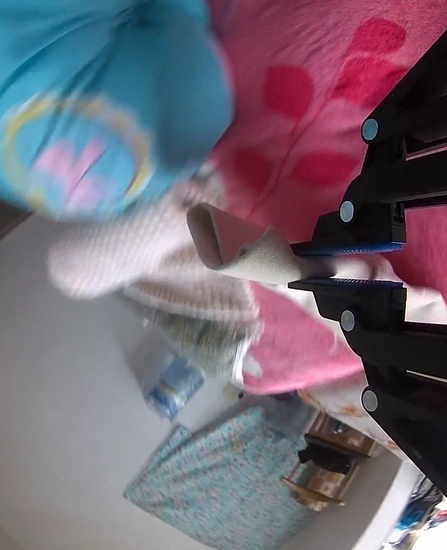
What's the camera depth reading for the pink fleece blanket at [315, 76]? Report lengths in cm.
14.5 cm

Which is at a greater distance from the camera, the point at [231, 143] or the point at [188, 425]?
the point at [188, 425]

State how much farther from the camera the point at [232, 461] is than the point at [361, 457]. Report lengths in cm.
53.3 cm

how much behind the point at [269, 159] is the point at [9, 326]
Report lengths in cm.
129.5 cm

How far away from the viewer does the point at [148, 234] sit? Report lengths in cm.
26.8 cm

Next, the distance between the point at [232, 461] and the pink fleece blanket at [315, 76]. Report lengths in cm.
198.9 cm

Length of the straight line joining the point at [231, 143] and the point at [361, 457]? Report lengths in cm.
147.2 cm

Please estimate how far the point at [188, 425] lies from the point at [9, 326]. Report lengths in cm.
154.2 cm

